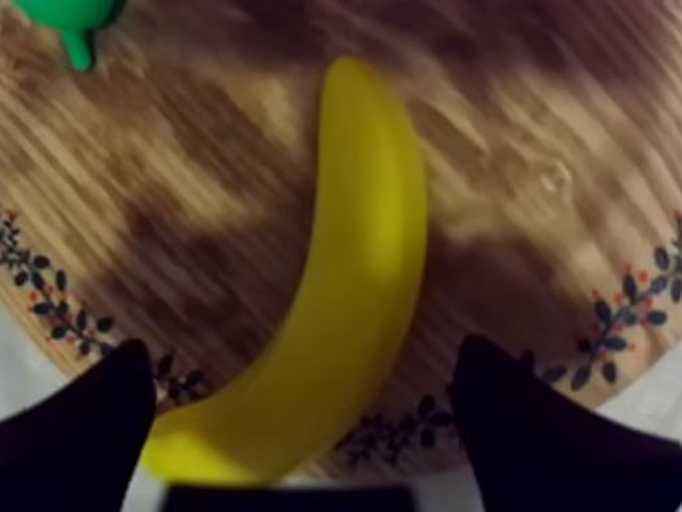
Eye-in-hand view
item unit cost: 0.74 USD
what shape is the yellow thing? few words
long and curved

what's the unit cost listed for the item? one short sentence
The unit cost is 0.74 USD.

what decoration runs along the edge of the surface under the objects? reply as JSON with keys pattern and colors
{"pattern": "leafy sprigs with berries", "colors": ["dark", "red"]}

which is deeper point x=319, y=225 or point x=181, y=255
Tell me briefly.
I'd go with point x=181, y=255.

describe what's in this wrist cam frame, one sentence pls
A yellow banana lies on a round wooden board with a leafy border, with dark gripper fingers at the bottom and part of a green object at the top left.

